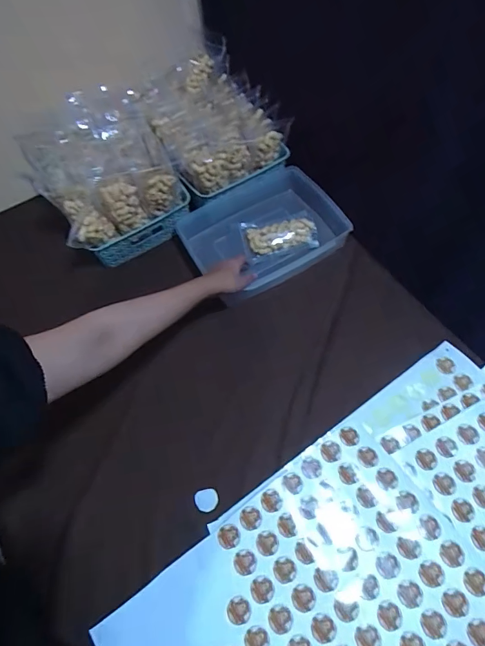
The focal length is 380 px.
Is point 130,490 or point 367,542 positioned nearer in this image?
point 367,542

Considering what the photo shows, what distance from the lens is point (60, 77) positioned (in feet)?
2.52

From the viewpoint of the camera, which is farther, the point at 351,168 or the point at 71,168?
the point at 351,168

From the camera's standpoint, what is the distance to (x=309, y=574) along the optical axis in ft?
1.70

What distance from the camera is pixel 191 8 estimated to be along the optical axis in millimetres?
609

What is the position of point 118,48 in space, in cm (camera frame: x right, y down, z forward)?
(-21.4, -47.4, 65.6)

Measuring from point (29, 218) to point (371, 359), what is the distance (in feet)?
2.70

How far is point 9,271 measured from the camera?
3.341ft

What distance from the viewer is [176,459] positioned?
63.1 cm

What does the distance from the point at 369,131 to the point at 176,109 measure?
411mm

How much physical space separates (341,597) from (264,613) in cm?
10.5

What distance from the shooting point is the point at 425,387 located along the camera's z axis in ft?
2.06

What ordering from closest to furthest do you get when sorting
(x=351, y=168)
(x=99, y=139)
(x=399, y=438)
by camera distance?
(x=399, y=438) → (x=99, y=139) → (x=351, y=168)

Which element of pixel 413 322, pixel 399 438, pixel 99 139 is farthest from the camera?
pixel 99 139

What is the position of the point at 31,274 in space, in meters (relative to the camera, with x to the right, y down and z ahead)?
(-0.572, -0.131, 1.032)

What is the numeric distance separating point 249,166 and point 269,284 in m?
0.26

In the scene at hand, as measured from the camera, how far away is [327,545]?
0.53 m

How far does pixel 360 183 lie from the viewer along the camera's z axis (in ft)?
3.07

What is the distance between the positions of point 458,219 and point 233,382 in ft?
1.58

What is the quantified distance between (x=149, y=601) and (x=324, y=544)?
0.825ft

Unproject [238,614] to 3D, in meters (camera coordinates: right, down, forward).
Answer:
(-0.005, 0.388, 0.506)

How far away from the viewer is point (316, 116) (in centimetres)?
74.8

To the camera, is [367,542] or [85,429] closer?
[367,542]
